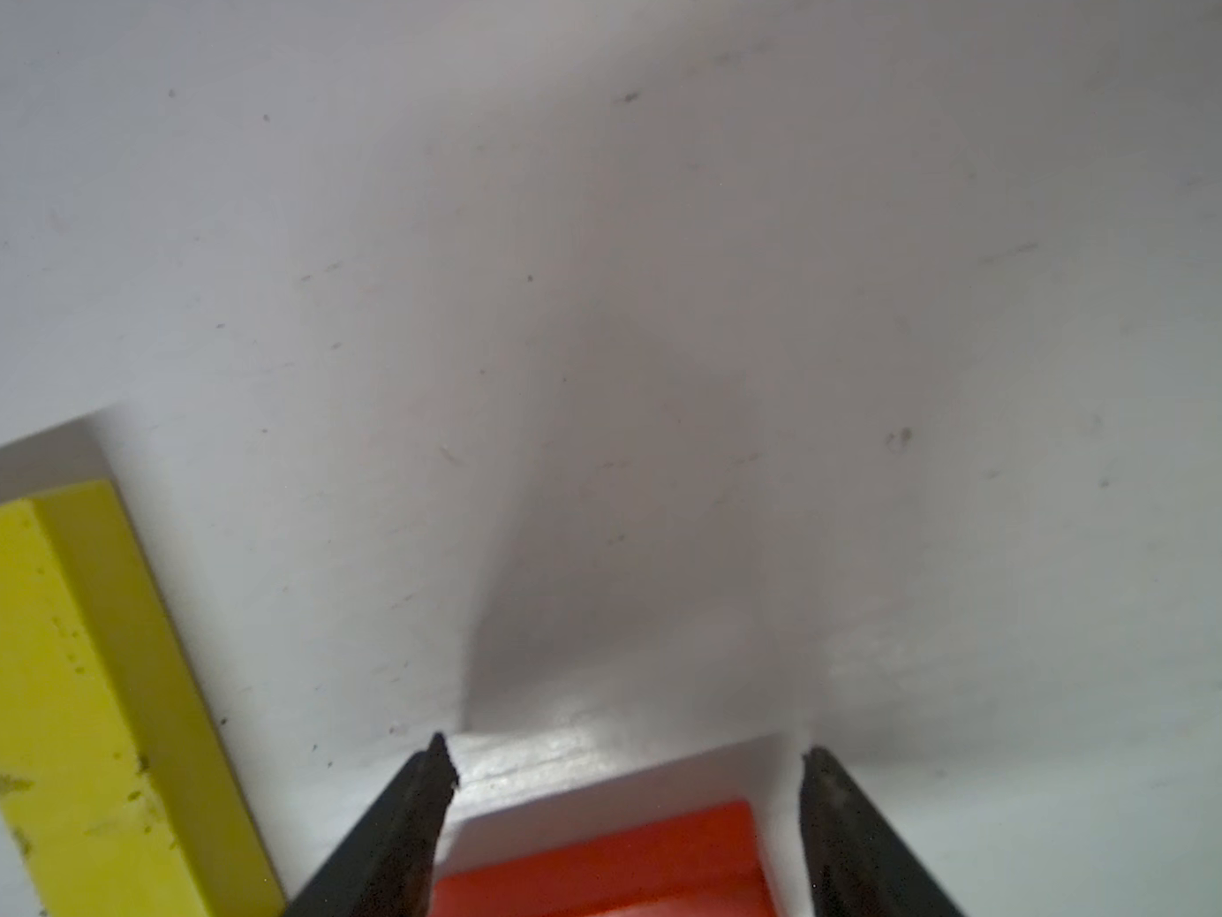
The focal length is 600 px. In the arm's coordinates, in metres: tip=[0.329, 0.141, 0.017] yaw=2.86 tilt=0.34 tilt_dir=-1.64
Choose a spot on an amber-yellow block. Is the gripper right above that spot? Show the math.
Amber-yellow block: at (24, 586)
Where the gripper would land: (614, 748)
Offset right in the picture ≈ -0.088 m
Offset up in the picture ≈ 0.031 m
Picture right, in the arm's axes = (cos(yaw), sin(yaw)) = (cos(2.86), sin(2.86)) = (-0.961, 0.278)
Picture up, in the arm's axes = (-sin(yaw), cos(yaw)) = (-0.278, -0.961)
Move = offset right × picture right + offset up × picture up = -0.088 × (-0.961, 0.278) + 0.031 × (-0.278, -0.961) = (0.076, -0.054) m
New position = tip + move = (0.329, 0.141) + (0.076, -0.054) = (0.405, 0.087) m
Distance to move = √(0.076² + (-0.054)²) = 0.093 m
Lined up (within 0.02 m)? 0.093 ≥ 0.02, so no
